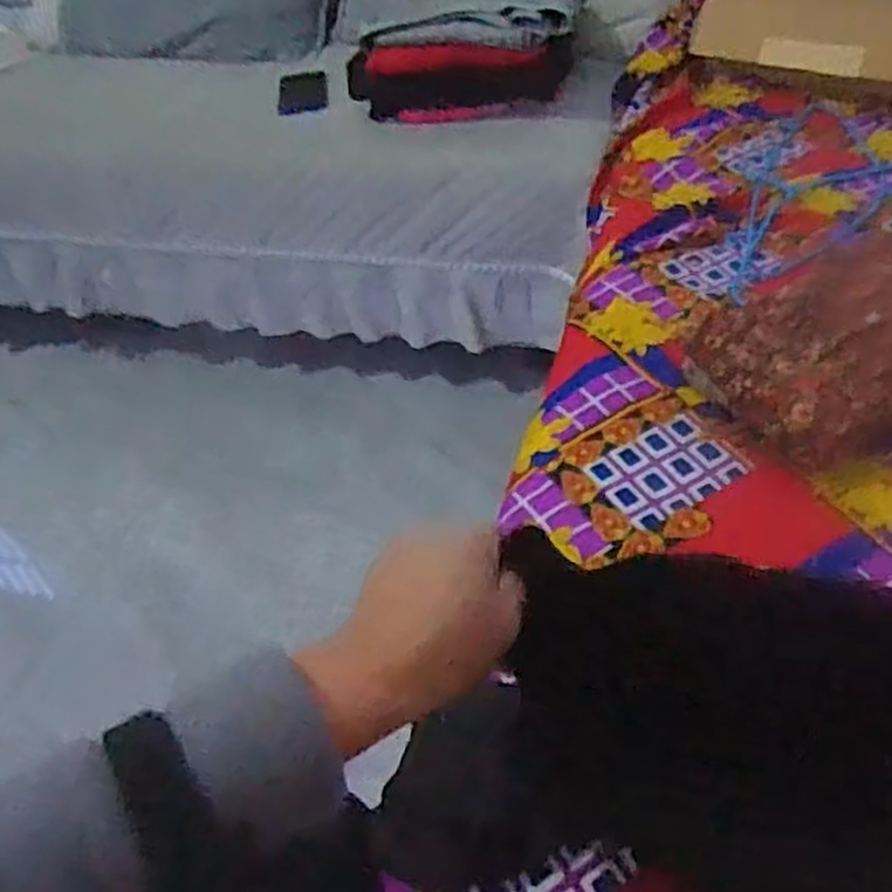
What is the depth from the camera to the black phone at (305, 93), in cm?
135.5
